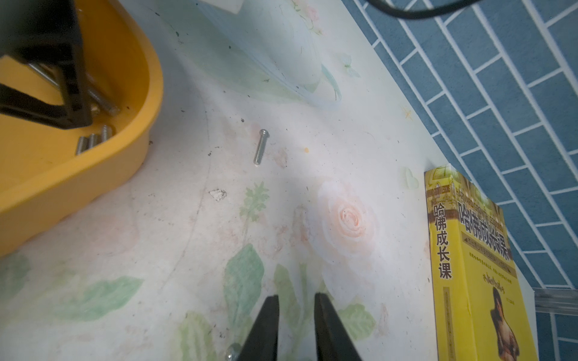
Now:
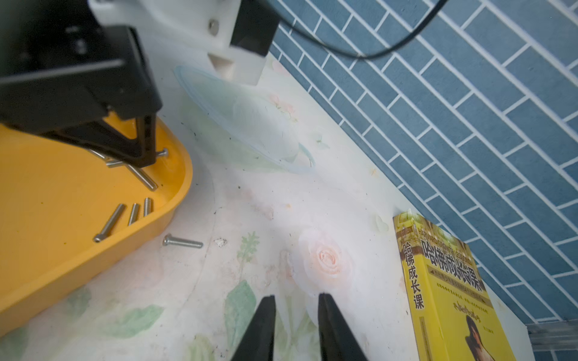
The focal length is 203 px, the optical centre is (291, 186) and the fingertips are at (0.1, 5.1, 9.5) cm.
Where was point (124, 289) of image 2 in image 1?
[82, 256]
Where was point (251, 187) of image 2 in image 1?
[258, 121]
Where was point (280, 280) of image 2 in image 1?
[293, 244]
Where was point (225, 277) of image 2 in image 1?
[225, 240]
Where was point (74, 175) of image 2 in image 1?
out of view
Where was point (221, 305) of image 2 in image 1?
[219, 275]
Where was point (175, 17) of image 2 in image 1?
out of view
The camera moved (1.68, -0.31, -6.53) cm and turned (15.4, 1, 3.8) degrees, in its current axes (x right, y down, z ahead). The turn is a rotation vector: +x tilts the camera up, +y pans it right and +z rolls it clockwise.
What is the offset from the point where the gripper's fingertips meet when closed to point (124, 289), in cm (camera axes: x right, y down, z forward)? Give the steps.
In image 1: (82, 256)
Lens distortion: small
Without the rotation = (82, 256) rotated by (-15.4, -1, -3.8) degrees = (48, 345)
Shift in x = 48 - 124 = -76 px
Pixels from centre = 48 - 291 = -243 px
Depth = (focal length · move right - pixels from centre · move ahead) / shift = (203 · 1.68 - (-243) · (-6.53)) / (-76) = (341.04 - 1586.79) / (-76) = -1245.75 / (-76) = 16.4 cm
Right of the camera ≈ -13.6 cm
Down from the camera ≈ 7.7 cm
Offset = (right, down, depth) - fingertips = (-13.6, 7.7, 16.4) - (0.1, 5.1, 9.5) = (-13.7, 2.6, 6.9) cm
Between the fingers? no
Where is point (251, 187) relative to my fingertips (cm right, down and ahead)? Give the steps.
In image 1: (258, 121)
Lens distortion: small
Without the rotation = (258, 121) rotated by (-15.4, -1, -3.8) degrees = (254, 180)
Shift in y = 180 - 187 = -7 px, too small to triangulate
Estimated depth ≈ 28.3 cm
Right of the camera ≈ -5.7 cm
Down from the camera ≈ 0.0 cm
Offset = (right, down, depth) - fingertips = (-5.7, 0.0, 28.3) - (0.1, 5.1, 9.5) = (-5.8, -5.1, 18.8) cm
Between the fingers? no
